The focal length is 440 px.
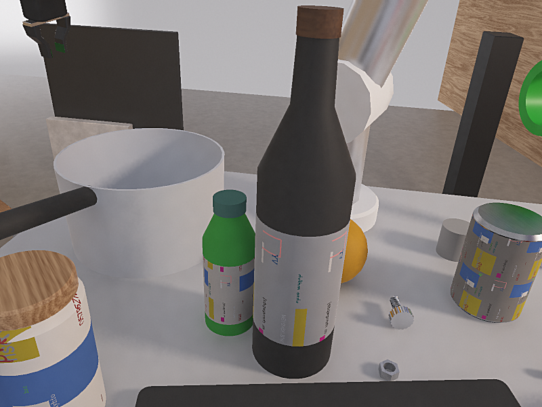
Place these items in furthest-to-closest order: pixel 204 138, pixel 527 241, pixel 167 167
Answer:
pixel 167 167 → pixel 204 138 → pixel 527 241

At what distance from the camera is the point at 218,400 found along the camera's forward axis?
1.164ft

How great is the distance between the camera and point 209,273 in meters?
0.406

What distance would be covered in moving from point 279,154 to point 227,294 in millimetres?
162

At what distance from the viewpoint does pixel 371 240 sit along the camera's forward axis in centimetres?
60.0

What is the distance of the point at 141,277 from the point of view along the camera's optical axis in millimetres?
507

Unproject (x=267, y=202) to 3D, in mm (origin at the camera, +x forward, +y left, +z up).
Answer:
(323, 2, 1)

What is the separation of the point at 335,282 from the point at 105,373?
22.0cm

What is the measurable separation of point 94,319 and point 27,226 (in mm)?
122

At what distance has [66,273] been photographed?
0.965 feet

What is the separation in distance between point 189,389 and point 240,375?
0.050 metres

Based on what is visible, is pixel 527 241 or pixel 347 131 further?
pixel 347 131

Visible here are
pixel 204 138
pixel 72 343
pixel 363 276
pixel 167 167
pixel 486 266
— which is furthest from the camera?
pixel 167 167

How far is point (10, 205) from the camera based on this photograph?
8.103 feet

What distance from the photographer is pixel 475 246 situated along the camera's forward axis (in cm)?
44.6

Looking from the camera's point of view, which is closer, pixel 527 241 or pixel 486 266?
pixel 527 241

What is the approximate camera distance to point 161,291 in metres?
0.489

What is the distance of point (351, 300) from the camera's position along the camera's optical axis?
0.488 m

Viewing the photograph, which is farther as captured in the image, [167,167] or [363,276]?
[167,167]

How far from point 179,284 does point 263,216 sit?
21.1cm

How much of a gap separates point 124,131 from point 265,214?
0.364 meters

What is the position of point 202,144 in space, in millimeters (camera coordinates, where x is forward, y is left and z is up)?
(610, 96, 83)

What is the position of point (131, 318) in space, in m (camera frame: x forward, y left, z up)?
(0.450, 0.144, -0.118)
